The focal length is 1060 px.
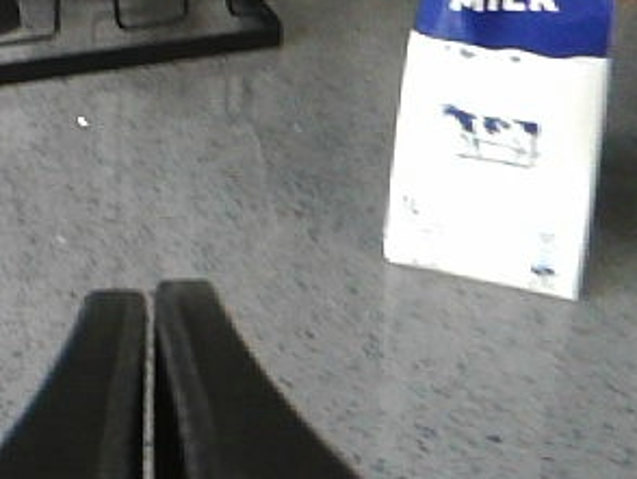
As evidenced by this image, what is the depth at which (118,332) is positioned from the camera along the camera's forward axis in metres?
0.10

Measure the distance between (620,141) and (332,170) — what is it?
0.15 metres

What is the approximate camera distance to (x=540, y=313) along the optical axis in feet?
1.47

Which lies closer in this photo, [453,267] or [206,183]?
[453,267]

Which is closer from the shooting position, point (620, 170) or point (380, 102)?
point (620, 170)

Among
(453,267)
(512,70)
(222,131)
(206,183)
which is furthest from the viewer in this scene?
(222,131)

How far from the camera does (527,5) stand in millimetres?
386

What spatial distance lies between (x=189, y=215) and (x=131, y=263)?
0.04 m

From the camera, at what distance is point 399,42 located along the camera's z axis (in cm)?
63.7

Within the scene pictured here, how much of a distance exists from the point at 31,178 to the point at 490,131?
0.721ft

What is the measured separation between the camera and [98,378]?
0.09m

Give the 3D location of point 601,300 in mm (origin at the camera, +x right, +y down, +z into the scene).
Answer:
(112, 23, 457)

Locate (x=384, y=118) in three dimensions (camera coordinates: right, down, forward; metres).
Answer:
(0.035, -0.064, 0.565)

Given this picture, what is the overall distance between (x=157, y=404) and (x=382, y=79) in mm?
509

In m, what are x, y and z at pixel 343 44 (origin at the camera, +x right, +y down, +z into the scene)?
(0.016, -0.115, 0.631)

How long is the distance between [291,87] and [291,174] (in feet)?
0.28

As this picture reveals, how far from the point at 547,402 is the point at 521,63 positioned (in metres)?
0.12

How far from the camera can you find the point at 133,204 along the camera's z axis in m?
0.49

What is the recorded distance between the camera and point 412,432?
0.39 metres

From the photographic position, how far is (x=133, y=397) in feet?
0.30

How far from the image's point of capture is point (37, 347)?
0.41m

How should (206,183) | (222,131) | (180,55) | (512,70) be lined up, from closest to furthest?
(512,70)
(206,183)
(222,131)
(180,55)
